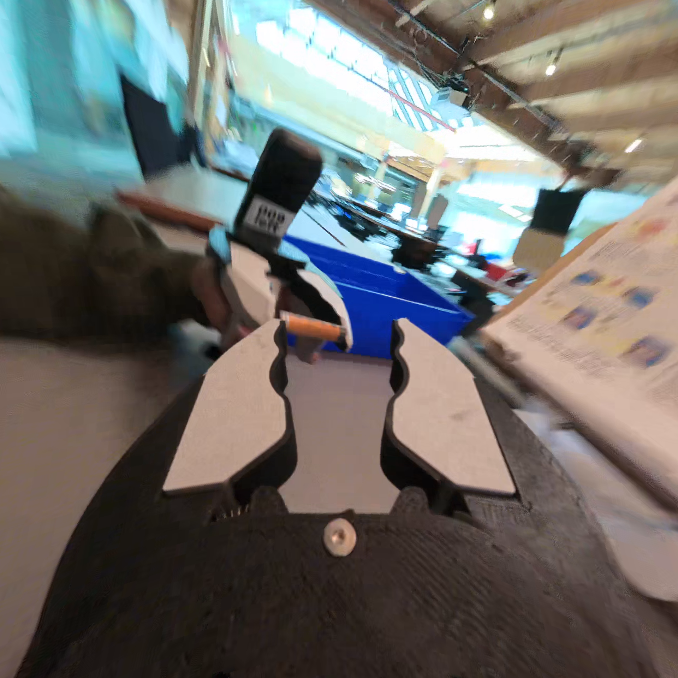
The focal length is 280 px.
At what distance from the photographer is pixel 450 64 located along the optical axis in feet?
14.71

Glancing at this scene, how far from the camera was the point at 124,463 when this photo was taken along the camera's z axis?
66 millimetres

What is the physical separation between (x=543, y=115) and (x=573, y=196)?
5.04 meters

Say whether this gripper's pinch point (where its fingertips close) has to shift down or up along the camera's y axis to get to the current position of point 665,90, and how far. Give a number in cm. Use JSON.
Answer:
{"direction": "up", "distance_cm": 323.3}

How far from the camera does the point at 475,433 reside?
73mm

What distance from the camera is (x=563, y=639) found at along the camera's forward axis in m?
0.04

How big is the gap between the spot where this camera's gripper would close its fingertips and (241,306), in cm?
5.5

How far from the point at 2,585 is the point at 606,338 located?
45.8 cm

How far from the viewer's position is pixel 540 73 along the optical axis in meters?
4.32

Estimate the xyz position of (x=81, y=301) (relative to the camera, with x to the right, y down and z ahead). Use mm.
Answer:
(-233, -34, 256)

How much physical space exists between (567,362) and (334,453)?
10.03 inches

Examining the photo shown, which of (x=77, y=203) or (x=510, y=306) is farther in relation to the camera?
(x=77, y=203)

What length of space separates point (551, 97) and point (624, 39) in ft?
3.53

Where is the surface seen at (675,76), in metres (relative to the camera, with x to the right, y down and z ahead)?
(3.753, -2.927, 3.171)

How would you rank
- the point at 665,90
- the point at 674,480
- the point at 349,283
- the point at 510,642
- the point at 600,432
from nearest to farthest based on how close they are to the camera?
the point at 510,642
the point at 674,480
the point at 600,432
the point at 349,283
the point at 665,90

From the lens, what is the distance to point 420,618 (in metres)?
0.04

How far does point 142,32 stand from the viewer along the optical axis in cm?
436.0

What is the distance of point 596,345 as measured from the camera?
0.29 metres

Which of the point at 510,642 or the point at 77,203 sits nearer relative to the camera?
the point at 510,642

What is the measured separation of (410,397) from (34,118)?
5.87 m

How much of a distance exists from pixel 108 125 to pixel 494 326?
620.9cm

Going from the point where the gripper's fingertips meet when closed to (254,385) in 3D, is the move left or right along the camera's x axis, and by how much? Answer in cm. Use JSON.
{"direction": "left", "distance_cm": 2.6}

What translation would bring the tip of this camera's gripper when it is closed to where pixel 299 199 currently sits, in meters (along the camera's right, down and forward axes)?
(-0.034, -0.111, 0.097)

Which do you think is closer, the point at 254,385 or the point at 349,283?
the point at 254,385

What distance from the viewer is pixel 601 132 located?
4.71 meters

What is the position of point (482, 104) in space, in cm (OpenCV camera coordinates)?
(247.8, -406.1, 492.3)

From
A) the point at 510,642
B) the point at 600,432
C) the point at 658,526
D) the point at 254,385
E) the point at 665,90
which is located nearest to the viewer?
the point at 510,642
